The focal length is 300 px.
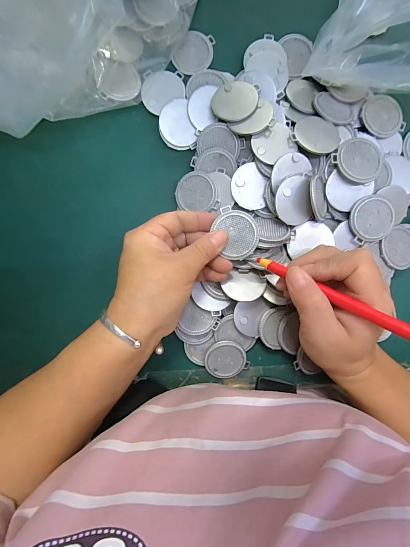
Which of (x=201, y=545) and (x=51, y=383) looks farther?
(x=51, y=383)

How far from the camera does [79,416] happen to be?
0.717 ft

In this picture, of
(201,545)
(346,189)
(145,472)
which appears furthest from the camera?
(346,189)

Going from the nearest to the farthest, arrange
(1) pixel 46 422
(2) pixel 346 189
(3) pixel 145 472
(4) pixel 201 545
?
1. (4) pixel 201 545
2. (3) pixel 145 472
3. (1) pixel 46 422
4. (2) pixel 346 189

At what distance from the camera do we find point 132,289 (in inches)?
8.57

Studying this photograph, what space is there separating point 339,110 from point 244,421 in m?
0.279

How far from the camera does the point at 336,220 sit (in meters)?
0.284

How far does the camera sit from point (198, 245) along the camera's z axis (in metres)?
0.241

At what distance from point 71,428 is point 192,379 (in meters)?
0.118

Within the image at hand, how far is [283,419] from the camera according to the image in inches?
8.19

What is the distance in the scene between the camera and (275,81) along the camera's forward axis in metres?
0.275

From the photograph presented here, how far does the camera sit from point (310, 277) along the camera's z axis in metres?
0.214

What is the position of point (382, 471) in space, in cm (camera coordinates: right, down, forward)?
(10.3, 11.5, 17.7)

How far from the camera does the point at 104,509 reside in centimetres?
15.4

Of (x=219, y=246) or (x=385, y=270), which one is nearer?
(x=219, y=246)

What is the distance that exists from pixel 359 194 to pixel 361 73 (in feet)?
0.374

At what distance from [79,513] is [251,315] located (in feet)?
0.607

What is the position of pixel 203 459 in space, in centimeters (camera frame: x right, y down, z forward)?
(-0.1, 11.2, 18.4)

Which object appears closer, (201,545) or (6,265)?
(201,545)

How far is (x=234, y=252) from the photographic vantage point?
0.258m

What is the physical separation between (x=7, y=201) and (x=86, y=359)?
0.187 m

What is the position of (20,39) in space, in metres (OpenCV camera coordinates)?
(-0.157, -0.199, 0.260)

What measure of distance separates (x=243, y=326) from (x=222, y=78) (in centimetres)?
23.4
